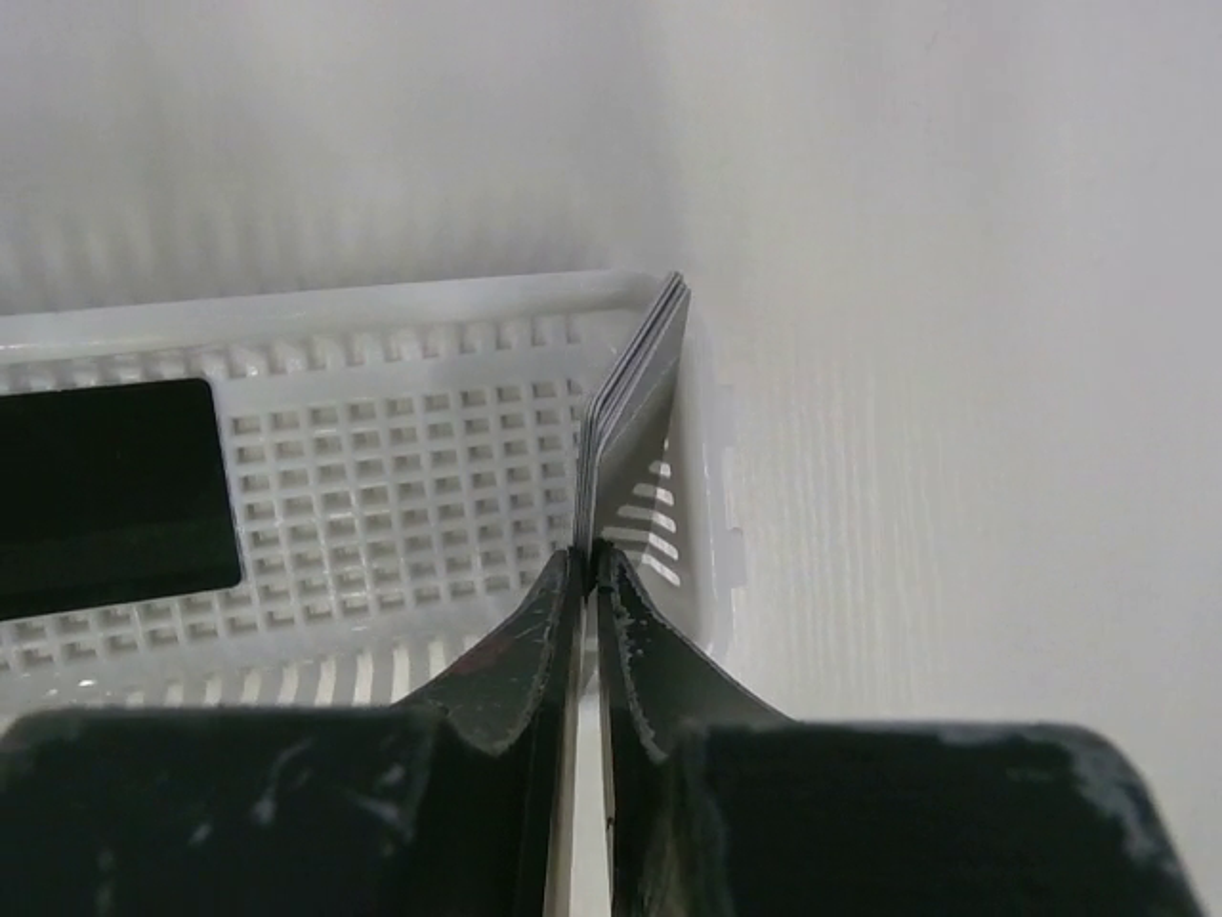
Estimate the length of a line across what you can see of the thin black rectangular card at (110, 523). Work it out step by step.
Physical size ≈ 5.4 cm
Opposite edges: (91, 388), (122, 601)
Size in the image = √((122 - 91)² + (601 - 388)²) = 215 px
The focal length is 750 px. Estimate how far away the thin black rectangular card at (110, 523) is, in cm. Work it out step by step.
Distance from the camera = focal length · physical size / size in the image = 750 · 5.4 / 215 = 18.8 cm
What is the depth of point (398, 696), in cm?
20.9
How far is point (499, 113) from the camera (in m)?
0.197
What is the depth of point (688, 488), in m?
0.221
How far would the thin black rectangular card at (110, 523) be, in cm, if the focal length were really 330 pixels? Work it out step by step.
Distance from the camera = focal length · physical size / size in the image = 330 · 5.4 / 215 = 8.3 cm
